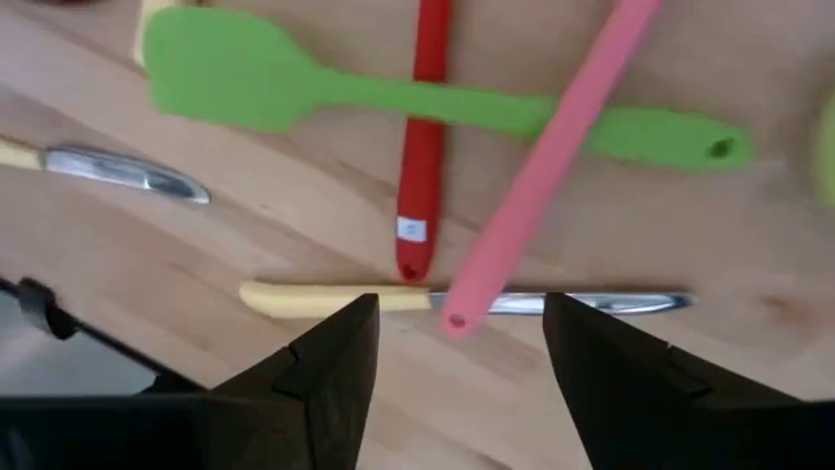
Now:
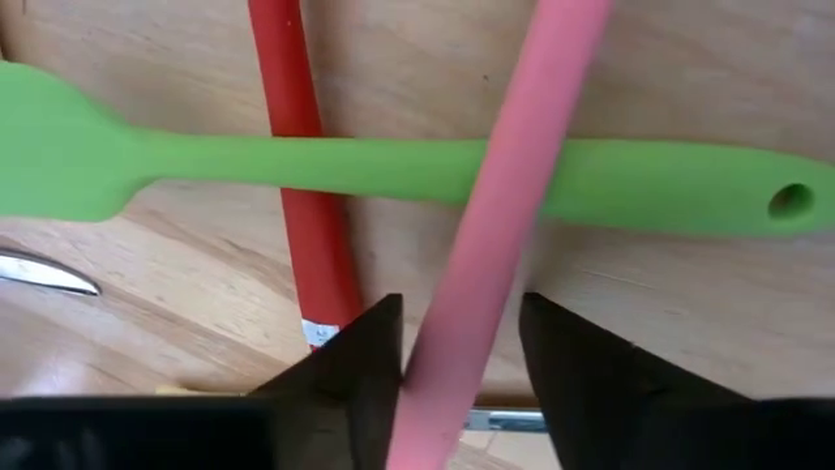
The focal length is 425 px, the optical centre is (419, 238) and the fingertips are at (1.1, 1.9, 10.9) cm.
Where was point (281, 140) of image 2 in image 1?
[419, 84]
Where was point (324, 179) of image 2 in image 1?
[450, 112]
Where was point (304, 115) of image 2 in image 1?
[437, 68]
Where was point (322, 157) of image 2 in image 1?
[452, 96]
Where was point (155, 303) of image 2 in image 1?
[258, 210]
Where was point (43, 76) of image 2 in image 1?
[261, 21]
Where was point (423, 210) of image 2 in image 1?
[499, 146]
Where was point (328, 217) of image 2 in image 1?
[434, 146]
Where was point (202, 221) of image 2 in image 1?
[325, 145]
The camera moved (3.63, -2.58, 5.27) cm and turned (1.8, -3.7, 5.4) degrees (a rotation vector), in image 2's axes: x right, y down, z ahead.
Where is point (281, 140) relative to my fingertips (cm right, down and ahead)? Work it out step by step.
Match in image 1: (419, 84)
Lens distortion: small
With the camera's turn undone = (419, 84) rotated by (-1.8, 3.7, -5.4) degrees = (433, 98)
Disparity in x = 433 − 281 = 152 px
Pixels from centre = 433 − 419 = 14 px
Depth = (focal length × move right − pixels from centre × move ahead) ÷ disparity = (425 × 3.63 − 14 × 5.27) ÷ 152 = (1542.75 − 73.78) ÷ 152 = 1468.97 ÷ 152 = 9.7 cm
Right of the camera = (x − centre x) × depth ÷ focal length = (281 − 419) × 9.7 ÷ 425 = -3.1 cm
Down from the camera = (y − centre y) × depth ÷ focal length = (140 − 238) × 9.7 ÷ 425 = -2.2 cm
Offset = (right, down, depth) − fingertips = (-3.1, -2.2, 9.7) − (1.1, 1.9, 10.9) = (-4.2, -4.1, -1.2) cm
If I closed now, would that point be between the fingertips? no
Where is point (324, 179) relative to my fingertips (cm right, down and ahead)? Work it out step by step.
Match in image 1: (450, 112)
Lens distortion: small
With the camera's turn undone = (450, 112) rotated by (-1.8, 3.7, -5.4) degrees = (466, 122)
Disparity in x = 466 − 324 = 142 px
Pixels from centre = 466 − 419 = 47 px
Depth = (focal length × move right − pixels from centre × move ahead) ÷ disparity = (425 × 3.63 − 47 × 5.27) ÷ 142 = (1542.75 − 247.69) ÷ 142 = 1295.06 ÷ 142 = 9.1 cm
Right of the camera = (x − centre x) × depth ÷ focal length = (324 − 419) × 9.1 ÷ 425 = -2.0 cm
Down from the camera = (y − centre y) × depth ÷ focal length = (179 − 238) × 9.1 ÷ 425 = -1.3 cm
Offset = (right, down, depth) − fingertips = (-2.0, -1.3, 9.1) − (1.1, 1.9, 10.9) = (-3.1, -3.2, -1.8) cm
If I closed now, would that point be between the fingertips? no
